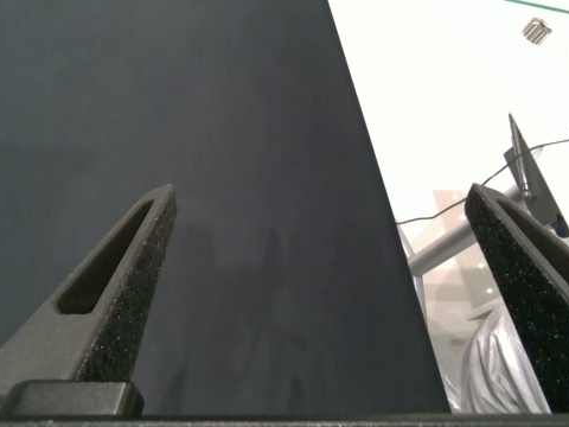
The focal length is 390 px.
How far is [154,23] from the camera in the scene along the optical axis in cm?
50.3

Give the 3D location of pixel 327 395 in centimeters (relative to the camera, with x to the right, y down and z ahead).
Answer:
(3.9, 16.2, 34.1)

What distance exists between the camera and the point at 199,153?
42.6 centimetres

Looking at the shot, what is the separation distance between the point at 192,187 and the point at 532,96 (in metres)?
0.643

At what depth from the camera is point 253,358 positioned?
1.117 feet

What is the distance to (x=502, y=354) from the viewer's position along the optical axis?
0.794 metres

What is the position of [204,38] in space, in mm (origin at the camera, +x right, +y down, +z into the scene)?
(-107, -233, 511)

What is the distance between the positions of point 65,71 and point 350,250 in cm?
37.7

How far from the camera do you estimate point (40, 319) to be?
0.247 ft

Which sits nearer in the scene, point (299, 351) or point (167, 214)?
point (167, 214)

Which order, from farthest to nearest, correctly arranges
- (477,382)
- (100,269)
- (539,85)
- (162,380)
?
(477,382) → (539,85) → (162,380) → (100,269)

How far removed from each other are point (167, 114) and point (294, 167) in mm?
157

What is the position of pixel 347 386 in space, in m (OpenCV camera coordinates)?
(0.058, 0.157, 0.349)

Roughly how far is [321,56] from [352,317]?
1.217 ft

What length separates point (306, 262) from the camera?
1.302ft

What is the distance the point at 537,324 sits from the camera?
0.090 m

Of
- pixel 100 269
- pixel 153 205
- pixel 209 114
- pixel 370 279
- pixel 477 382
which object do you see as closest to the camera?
pixel 100 269

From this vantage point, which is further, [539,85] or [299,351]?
[539,85]

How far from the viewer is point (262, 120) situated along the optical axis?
0.470 meters

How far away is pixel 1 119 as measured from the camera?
1.271ft

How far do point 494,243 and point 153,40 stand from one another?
1.631 feet

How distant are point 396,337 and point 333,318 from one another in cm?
6.8
